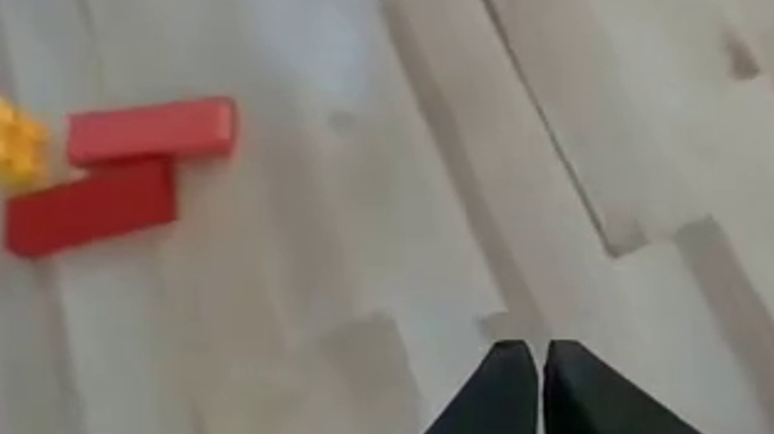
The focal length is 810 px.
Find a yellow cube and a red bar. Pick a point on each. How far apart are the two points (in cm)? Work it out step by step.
Yellow cube: at (1, 140), depth ≈ 35.0 cm
Red bar: at (117, 202), depth ≈ 34.8 cm
Gap across the image ≈ 5.9 cm
Depth gap = 35.0 - 34.8 = 0.2 cm
Straight-line distance = √(gap across the image² + depth gap²) = √(5.9² + 0.2²) = 5.9 cm
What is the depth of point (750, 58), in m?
0.326
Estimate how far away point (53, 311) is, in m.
0.351
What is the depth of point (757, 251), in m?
0.302
